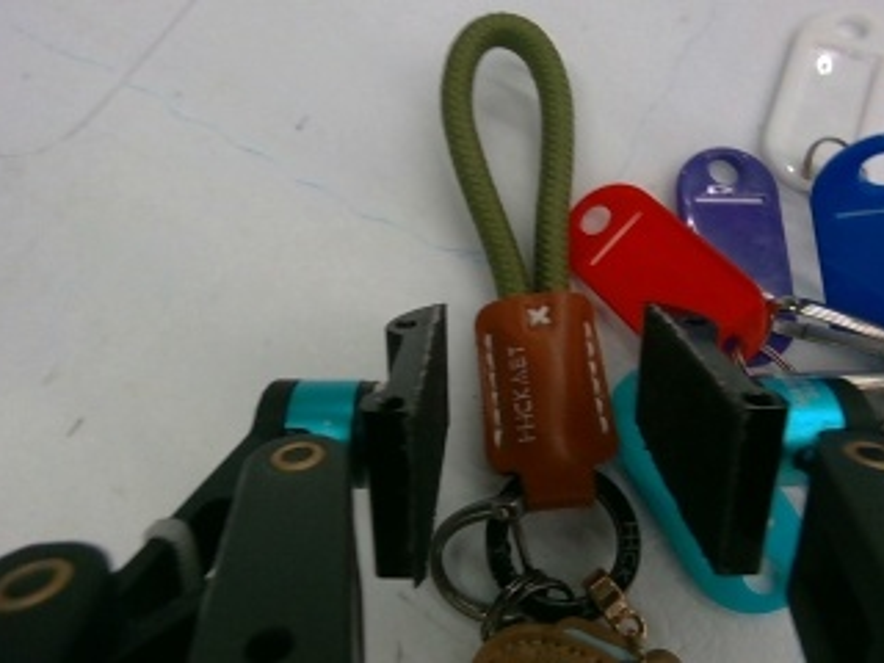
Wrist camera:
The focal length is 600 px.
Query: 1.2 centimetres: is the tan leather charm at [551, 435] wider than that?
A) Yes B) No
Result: A
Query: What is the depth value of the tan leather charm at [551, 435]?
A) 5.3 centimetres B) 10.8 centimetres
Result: B
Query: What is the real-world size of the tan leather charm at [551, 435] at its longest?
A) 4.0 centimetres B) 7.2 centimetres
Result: A
